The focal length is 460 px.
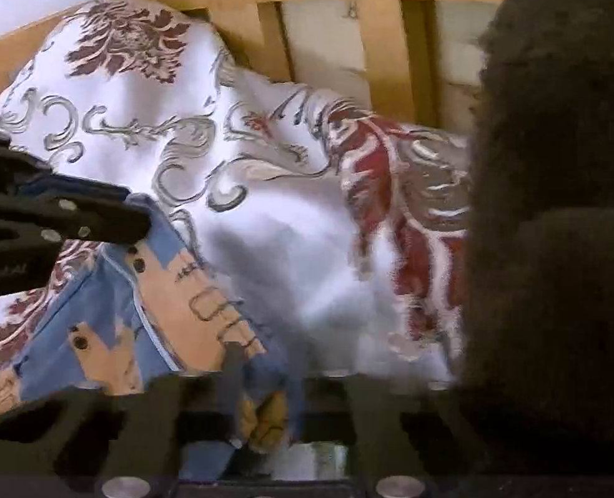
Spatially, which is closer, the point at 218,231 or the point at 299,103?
the point at 218,231

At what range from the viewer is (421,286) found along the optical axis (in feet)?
0.43

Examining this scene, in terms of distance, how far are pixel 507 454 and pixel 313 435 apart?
4.0 cm

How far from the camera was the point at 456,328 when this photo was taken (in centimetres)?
12.5

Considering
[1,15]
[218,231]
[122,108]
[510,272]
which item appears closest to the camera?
[510,272]

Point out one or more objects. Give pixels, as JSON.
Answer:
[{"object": "pants", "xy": [159, 311]}]

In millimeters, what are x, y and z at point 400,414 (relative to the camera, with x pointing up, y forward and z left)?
(-30, 82, -18)

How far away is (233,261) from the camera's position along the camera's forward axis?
0.677ft

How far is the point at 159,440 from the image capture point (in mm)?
66

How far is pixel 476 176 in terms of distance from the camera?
0.12 metres

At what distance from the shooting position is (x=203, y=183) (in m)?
0.27

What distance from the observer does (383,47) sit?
0.30m

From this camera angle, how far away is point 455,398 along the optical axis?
0.09m

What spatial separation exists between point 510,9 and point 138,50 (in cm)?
41.8

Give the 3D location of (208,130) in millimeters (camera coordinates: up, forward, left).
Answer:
(92, 348, 76)

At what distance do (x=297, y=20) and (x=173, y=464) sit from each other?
431 millimetres

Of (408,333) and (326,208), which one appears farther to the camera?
(326,208)
